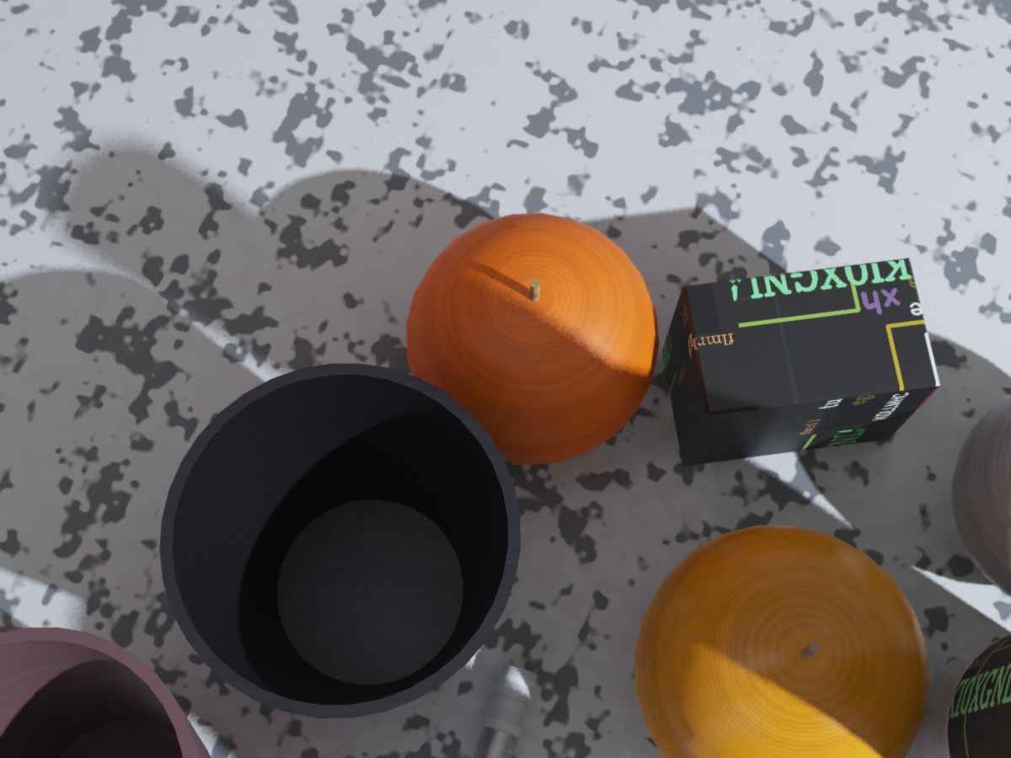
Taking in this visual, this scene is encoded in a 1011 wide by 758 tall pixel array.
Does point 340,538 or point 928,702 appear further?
point 340,538

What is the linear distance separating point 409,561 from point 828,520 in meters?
0.12

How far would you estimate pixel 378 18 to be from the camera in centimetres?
48.1

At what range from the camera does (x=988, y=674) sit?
13.84 inches

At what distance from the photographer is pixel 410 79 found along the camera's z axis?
0.47m

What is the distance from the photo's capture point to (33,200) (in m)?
0.46

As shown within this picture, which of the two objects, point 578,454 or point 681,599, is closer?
point 681,599

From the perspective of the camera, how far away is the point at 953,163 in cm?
46.5

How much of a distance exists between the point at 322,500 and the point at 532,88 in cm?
15.5

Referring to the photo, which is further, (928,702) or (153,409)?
(153,409)

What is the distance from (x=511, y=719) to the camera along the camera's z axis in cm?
40.1

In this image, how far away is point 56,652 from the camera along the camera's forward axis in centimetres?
34.0

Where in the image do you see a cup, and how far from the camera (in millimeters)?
[339,541], 423 millimeters

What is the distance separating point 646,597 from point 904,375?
100 millimetres

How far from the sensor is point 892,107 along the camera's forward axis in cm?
47.1

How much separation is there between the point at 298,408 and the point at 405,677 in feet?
0.29

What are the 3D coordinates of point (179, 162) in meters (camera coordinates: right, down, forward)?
(-0.106, -0.070, 0.465)

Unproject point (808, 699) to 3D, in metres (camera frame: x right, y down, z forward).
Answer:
(0.073, 0.077, 0.345)
